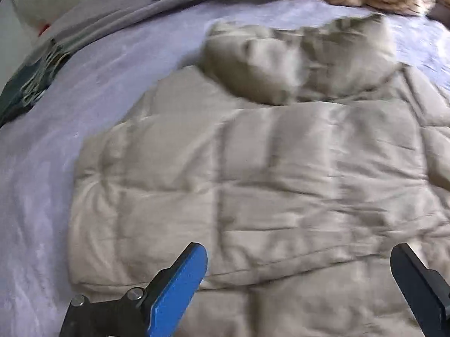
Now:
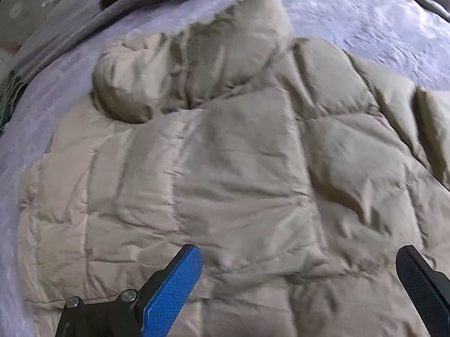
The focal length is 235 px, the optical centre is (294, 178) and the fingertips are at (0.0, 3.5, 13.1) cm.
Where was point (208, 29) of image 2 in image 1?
[339, 39]
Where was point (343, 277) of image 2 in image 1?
out of view
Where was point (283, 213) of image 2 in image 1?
[420, 189]
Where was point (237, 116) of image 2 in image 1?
[379, 116]
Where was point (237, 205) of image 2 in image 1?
[386, 182]
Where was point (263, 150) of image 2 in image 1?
[401, 144]
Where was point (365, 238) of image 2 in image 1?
out of view
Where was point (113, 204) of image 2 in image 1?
[268, 172]
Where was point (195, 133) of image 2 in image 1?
[344, 122]
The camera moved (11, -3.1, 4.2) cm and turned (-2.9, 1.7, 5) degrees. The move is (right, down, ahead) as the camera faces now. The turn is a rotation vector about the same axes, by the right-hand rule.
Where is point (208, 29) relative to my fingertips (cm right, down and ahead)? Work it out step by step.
Same point in image 1: (339, 39)
Lens distortion: too large to triangulate
Depth by eye ≈ 18.2 cm
Right of the camera ≈ -8.3 cm
Down from the camera ≈ -14.4 cm
From the fingertips = (right, down, depth) − fingertips = (-8.3, -14.4, 18.2) − (0.0, 3.5, 13.1) = (-8.3, -17.9, 5.1) cm
If I closed now, would that point be between the fingertips? no
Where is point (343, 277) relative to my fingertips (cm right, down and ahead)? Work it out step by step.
Same point in image 1: out of view, so can't triangulate
Depth by eye ≈ 13.6 cm
Right of the camera ≈ 3.1 cm
Down from the camera ≈ 6.2 cm
From the fingertips = (right, down, depth) − fingertips = (3.1, 6.2, 13.6) − (0.0, 3.5, 13.1) = (3.1, 2.7, 0.5) cm
If I closed now, would that point be between the fingertips? no
